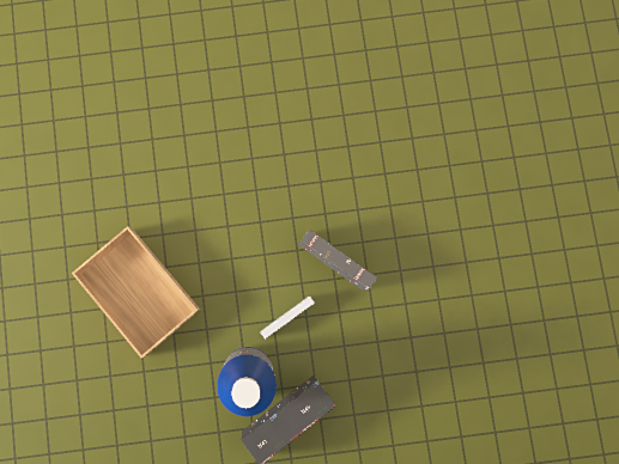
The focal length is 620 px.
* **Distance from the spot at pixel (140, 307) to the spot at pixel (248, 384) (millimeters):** 245
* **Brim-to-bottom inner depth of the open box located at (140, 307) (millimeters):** 37
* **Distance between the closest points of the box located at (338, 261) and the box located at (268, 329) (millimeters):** 50
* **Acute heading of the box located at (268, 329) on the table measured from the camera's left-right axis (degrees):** 36
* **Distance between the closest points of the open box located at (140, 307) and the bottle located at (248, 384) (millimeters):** 72
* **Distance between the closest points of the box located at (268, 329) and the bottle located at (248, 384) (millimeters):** 18
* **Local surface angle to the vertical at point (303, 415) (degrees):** 90
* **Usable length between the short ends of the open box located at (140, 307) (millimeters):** 140
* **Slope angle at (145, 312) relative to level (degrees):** 0
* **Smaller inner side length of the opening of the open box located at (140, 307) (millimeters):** 90
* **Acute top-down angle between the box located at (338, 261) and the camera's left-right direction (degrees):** 35
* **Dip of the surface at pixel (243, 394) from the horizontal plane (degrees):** 0
